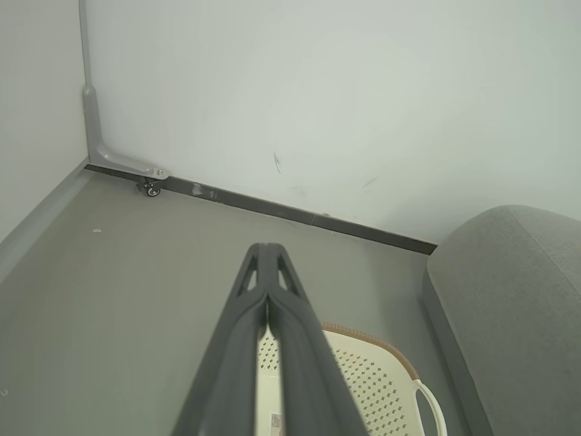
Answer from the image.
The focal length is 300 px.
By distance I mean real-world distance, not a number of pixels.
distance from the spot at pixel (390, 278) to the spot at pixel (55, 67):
93.5 centimetres.
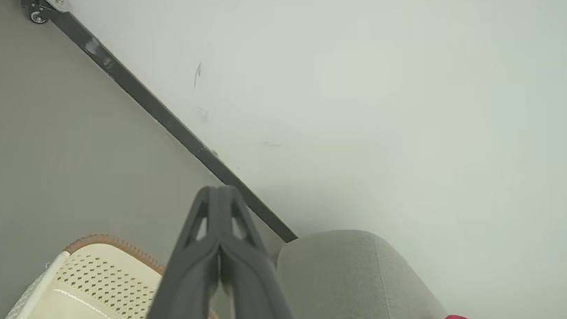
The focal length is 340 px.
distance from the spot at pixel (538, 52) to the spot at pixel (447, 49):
16.6 centimetres.
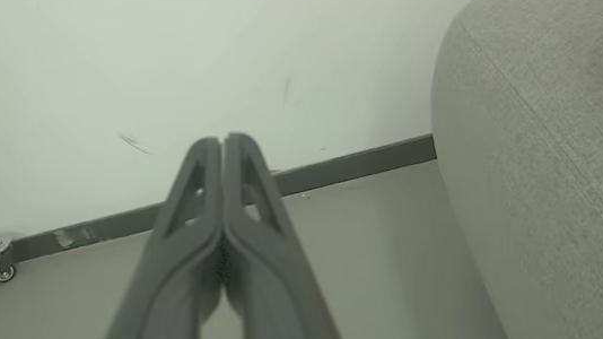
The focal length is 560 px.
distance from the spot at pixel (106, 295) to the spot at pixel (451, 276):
50.3 centimetres.
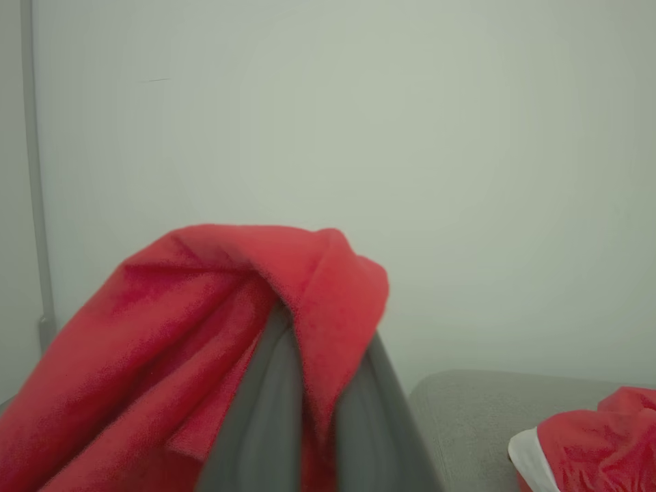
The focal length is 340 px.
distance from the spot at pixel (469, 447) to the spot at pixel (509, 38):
69.2 centimetres.
